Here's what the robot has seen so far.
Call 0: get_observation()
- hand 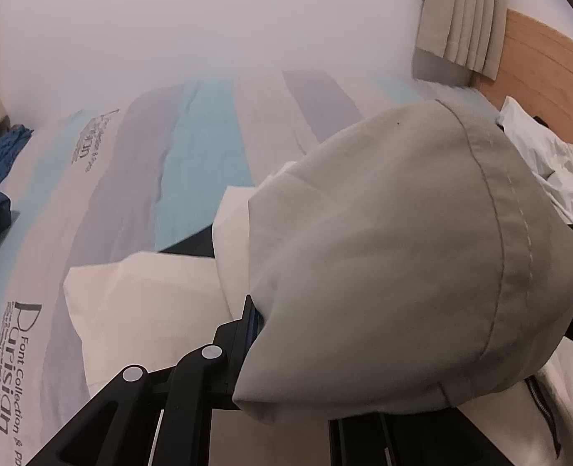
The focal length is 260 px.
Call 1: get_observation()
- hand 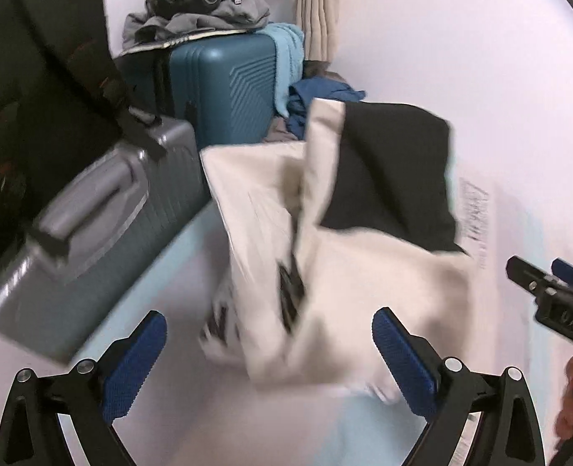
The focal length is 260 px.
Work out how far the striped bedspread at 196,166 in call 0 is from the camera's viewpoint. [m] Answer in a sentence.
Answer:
In camera coordinates, the striped bedspread at 196,166 in call 0 has a depth of 0.389 m.
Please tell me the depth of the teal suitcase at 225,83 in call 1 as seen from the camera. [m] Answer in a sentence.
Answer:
The teal suitcase at 225,83 in call 1 lies at roughly 0.399 m from the camera.
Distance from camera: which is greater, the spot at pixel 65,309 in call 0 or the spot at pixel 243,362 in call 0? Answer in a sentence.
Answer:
Ranking the spot at pixel 65,309 in call 0 and the spot at pixel 243,362 in call 0 by depth, the farther comes out as the spot at pixel 65,309 in call 0.
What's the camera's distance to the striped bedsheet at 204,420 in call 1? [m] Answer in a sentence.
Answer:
The striped bedsheet at 204,420 in call 1 sits 0.239 m from the camera.
